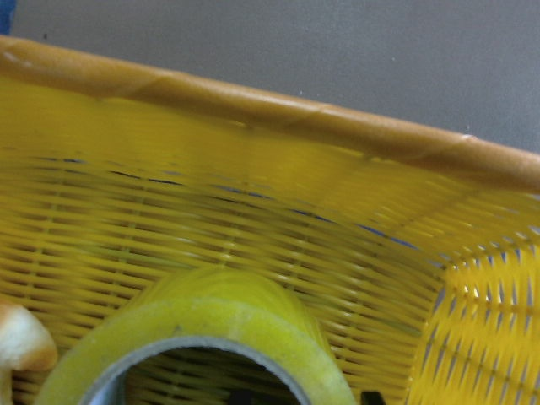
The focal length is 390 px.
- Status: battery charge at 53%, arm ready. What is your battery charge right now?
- My battery charge is at 53%.
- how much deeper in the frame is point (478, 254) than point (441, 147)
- 4.2 cm
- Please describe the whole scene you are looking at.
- I'm looking down into a yellow woven basket with an orange-brown rim, resting on a plain grey surface. Inside, a large roll of yellowish tape is partly visible at the bottom of the view. At the left edge there is part of a cream-coloured object with a browned patch, and a bit of blue shows in the top left corner.
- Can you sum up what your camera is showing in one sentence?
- A roll of yellowish tape and part of a pale, browned object sit inside a yellow woven basket on a grey surface.
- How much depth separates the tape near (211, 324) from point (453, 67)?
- 6.3 cm
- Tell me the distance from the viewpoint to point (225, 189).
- 16.7 cm
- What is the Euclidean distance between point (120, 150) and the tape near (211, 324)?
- 7.6 cm
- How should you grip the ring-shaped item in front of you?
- Pinch its ring wall, one finger inside the hole.
